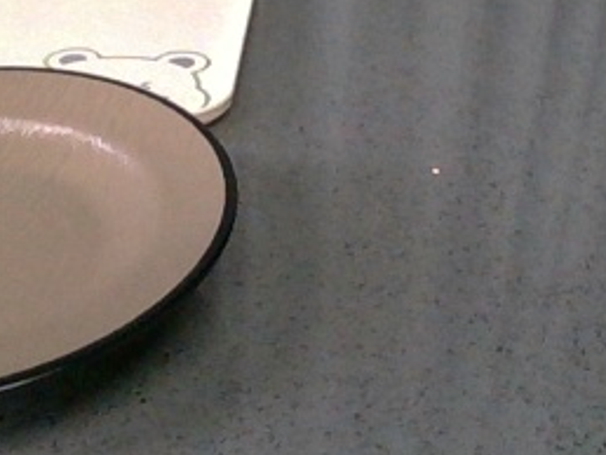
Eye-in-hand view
Query: Quick one: depth of point (165, 428)?
Result: From the lens, point (165, 428) is about 314 mm away.
Query: Has point (224, 102) got more than 250 mm of space between it and the camera? Return a boolean.
Result: true
Query: How far away from the viewer does point (17, 270) sit?
Result: In camera coordinates, point (17, 270) has a depth of 358 mm.
